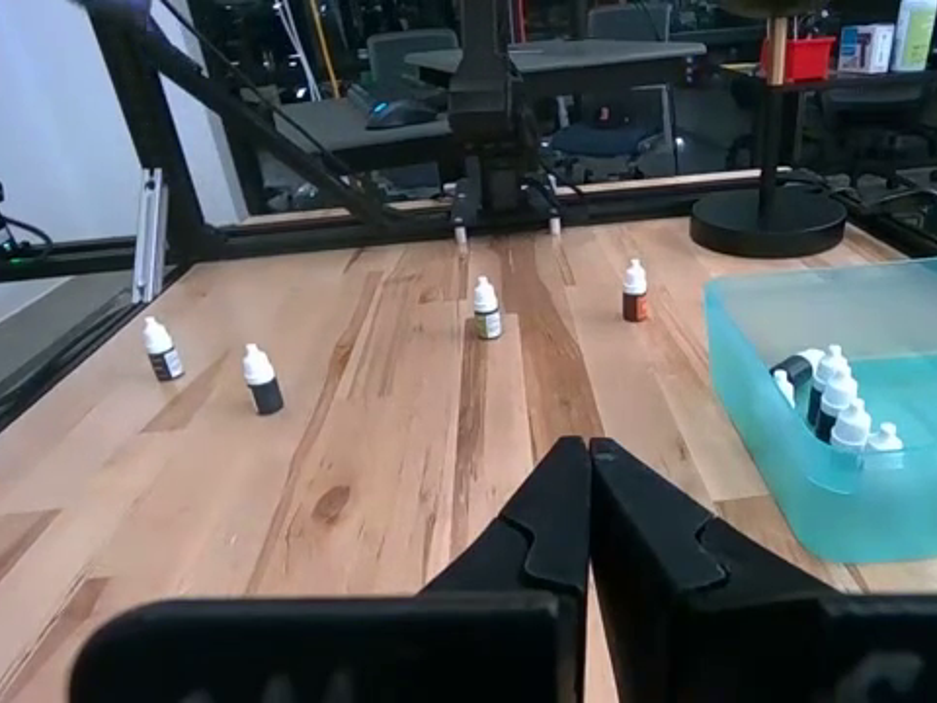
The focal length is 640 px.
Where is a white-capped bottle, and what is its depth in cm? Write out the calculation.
Location: (159, 342)
Edges: (151, 318), (171, 379)
Size in the image = √((171 - 151)² + (379 - 318)²) = 64 px
Actual size ≈ 4.8 cm
Distance from the camera = focal length × actual size / size in the image = 640 × 4.8 / 64 = 48.0 cm
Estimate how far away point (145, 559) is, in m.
0.315
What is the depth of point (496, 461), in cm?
36.2
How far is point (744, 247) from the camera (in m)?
0.611
